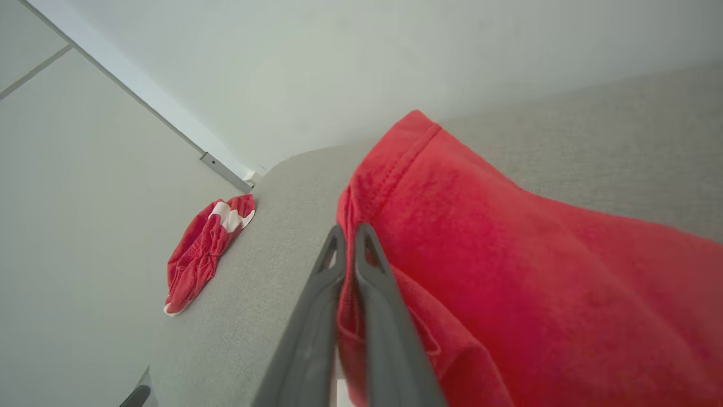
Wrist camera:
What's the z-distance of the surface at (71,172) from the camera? It's roughly 0.790 metres from the lens.
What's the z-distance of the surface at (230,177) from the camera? It's roughly 1.179 metres from the lens.
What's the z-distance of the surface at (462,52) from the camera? It's roughly 0.463 metres from the lens.
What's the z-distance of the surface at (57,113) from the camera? It's roughly 0.769 metres from the lens.
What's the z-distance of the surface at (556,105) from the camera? It's roughly 0.258 metres from the lens.
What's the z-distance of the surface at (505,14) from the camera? It's roughly 0.386 metres from the lens.
